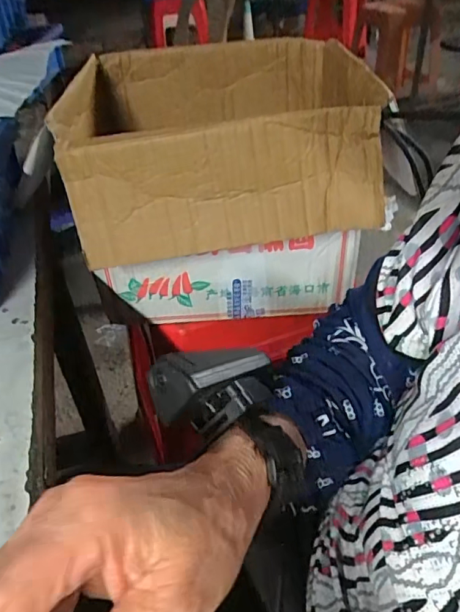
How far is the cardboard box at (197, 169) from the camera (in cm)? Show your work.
Edges: (54, 150), (391, 99)
Physical size ≈ 37.6 cm
Size in the image = sqrt((391 - 54)^2 + (150 - 99)^2) = 341 px
Focal length ≈ 490 px
Distance from the camera = focal length * physical size / size in the image = 490 * 37.6 / 341 = 54.0 cm
